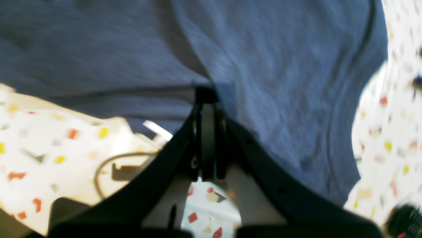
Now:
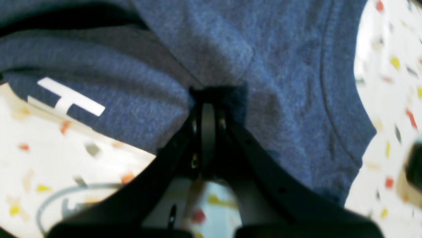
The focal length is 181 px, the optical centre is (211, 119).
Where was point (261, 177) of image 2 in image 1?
on the gripper
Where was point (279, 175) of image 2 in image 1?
on the gripper
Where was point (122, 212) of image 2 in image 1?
on the gripper
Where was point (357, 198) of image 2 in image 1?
out of view
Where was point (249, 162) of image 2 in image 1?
on the gripper
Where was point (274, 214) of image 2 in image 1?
on the gripper
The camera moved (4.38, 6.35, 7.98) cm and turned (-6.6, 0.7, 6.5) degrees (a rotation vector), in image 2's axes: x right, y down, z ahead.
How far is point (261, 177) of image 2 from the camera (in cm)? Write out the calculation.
Match in image 1: it moves with the camera, so can't triangulate
Depth ≈ 6.1 cm
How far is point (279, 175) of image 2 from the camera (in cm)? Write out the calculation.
Match in image 1: it moves with the camera, so can't triangulate
Depth ≈ 6.2 cm
